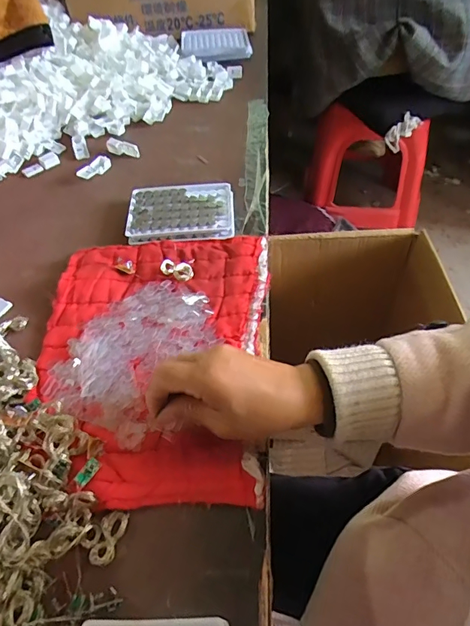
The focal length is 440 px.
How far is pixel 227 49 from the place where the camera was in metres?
0.861

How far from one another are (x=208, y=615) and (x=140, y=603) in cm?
4.9

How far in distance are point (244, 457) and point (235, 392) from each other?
0.245 ft

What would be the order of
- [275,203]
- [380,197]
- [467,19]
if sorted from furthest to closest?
[380,197] > [275,203] > [467,19]

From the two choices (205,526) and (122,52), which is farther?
(122,52)

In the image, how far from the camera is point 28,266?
52.7 centimetres

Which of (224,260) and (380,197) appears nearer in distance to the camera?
(224,260)

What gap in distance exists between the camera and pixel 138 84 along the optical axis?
0.753 meters

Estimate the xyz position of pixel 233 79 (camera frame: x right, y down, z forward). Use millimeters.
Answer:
(-2, -431, 809)

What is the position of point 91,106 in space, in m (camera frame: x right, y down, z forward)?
(-0.238, -0.341, 0.725)

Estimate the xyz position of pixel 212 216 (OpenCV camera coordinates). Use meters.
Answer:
(-0.027, -0.119, 0.541)

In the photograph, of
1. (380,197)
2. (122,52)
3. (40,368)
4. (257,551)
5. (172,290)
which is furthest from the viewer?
(380,197)

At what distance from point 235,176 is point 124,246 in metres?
0.197

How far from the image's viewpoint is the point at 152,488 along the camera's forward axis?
13.74 inches

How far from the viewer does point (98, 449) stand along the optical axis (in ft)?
1.189

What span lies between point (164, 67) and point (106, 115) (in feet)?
0.572

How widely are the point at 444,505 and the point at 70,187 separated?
0.593 metres

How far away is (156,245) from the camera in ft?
1.726

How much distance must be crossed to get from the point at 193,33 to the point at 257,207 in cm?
56.0

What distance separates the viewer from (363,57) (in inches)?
44.36

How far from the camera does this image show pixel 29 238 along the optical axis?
563mm

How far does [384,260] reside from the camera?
0.845 metres

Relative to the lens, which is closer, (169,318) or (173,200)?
(169,318)
